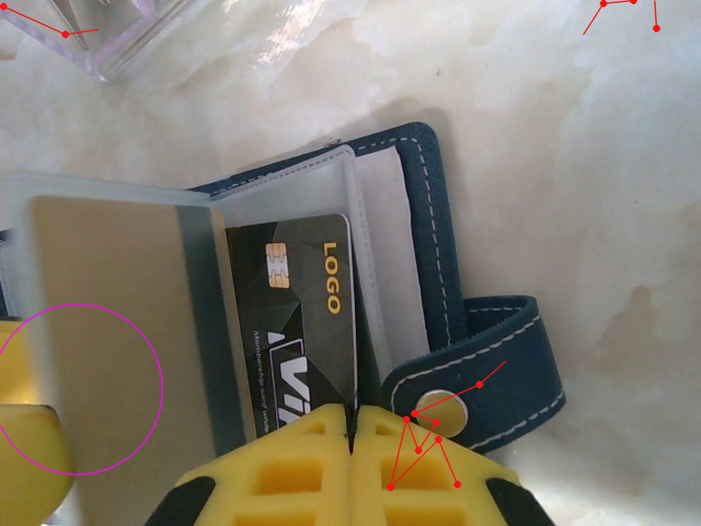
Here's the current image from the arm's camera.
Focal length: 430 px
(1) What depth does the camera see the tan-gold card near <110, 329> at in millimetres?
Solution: I'd say 80 mm.
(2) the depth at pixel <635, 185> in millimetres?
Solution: The camera is 83 mm from pixel <635, 185>.
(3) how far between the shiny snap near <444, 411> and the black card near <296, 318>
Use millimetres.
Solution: 40 mm or so.
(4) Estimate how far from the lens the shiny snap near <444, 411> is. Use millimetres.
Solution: It's about 81 mm away.
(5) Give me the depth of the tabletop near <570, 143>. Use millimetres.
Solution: 87 mm, roughly.
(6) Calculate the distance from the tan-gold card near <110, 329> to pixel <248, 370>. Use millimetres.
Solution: Roughly 44 mm in a straight line.
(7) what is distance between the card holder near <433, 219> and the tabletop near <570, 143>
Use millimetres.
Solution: I get 31 mm.
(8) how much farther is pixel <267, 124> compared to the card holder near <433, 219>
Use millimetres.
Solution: Around 25 mm deeper.
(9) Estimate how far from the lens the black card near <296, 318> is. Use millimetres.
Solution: I'd estimate 103 mm.
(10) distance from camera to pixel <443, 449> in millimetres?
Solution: Roughly 71 mm from the viewpoint.
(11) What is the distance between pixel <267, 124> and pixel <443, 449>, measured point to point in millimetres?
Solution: They're about 90 mm apart.
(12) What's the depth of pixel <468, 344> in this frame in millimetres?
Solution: It's about 79 mm away.
